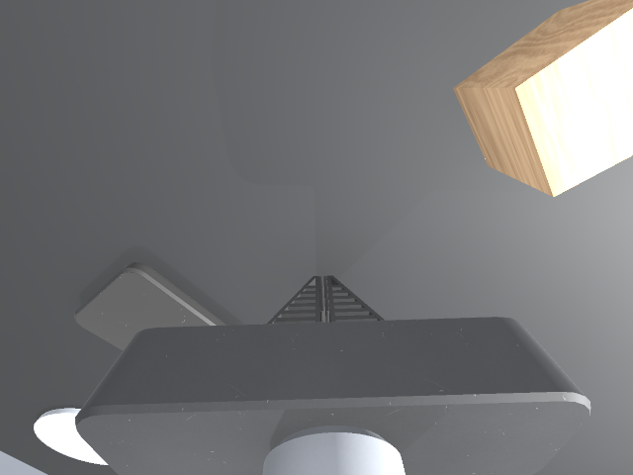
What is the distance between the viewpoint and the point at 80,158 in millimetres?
120

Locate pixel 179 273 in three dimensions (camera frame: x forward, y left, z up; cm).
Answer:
(15.1, 7.9, -2.1)

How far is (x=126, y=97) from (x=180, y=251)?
0.246 feet

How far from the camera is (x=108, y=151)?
0.387ft

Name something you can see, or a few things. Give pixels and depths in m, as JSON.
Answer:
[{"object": "cube", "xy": [558, 98], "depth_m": 0.070}]

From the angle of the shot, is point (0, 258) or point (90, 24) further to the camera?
point (0, 258)

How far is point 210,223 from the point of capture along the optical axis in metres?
0.135

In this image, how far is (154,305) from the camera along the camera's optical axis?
0.153m

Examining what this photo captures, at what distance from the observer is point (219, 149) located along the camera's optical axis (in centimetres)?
11.6

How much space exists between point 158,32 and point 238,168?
2.15 inches

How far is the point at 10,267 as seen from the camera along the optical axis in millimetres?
152

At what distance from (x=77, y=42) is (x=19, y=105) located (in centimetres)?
4.1

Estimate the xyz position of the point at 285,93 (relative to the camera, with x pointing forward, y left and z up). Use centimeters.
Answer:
(10.5, 1.2, 5.8)

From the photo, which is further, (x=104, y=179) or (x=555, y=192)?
(x=104, y=179)

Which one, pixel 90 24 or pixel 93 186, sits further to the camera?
pixel 93 186

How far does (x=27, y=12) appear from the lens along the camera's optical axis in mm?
94

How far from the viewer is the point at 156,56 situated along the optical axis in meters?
0.100
